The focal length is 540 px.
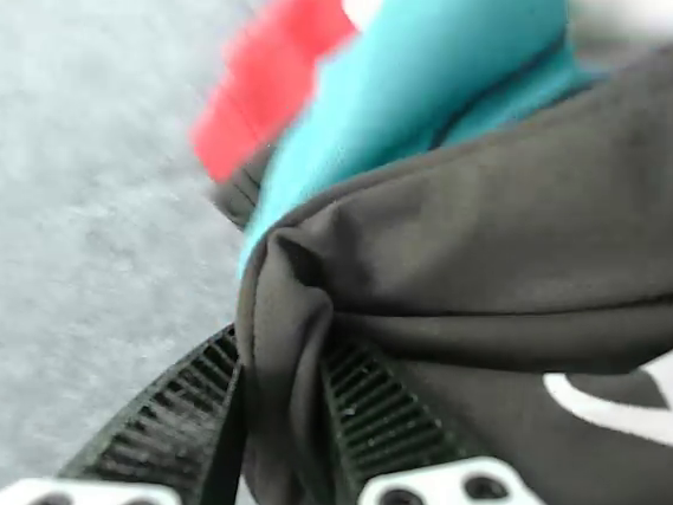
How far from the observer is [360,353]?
0.110m

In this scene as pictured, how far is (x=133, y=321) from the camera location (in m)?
0.262

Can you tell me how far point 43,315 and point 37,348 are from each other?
0.73 inches

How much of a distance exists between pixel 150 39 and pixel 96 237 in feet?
0.422

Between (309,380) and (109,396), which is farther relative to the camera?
(109,396)

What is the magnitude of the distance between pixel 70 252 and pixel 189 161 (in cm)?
8.8

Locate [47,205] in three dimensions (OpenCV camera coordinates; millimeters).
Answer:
(-174, -28, 318)

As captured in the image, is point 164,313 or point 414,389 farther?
point 164,313

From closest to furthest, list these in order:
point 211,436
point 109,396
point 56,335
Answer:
point 211,436
point 109,396
point 56,335

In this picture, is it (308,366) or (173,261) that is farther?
(173,261)

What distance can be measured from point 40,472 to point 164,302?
0.102m

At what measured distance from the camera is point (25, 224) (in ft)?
1.053

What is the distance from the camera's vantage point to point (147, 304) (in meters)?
0.262

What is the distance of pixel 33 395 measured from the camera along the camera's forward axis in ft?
0.901

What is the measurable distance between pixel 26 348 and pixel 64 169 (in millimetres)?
108

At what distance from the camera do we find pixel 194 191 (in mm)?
273

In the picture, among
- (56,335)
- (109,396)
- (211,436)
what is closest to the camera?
(211,436)

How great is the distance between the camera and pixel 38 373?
27.8 cm

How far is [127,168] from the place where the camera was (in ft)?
0.984

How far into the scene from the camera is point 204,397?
9.9 cm

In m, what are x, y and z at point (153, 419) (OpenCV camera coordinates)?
(-0.032, 0.029, 0.093)

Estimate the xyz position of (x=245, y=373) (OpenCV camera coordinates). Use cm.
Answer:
(-1.8, 2.4, 10.8)
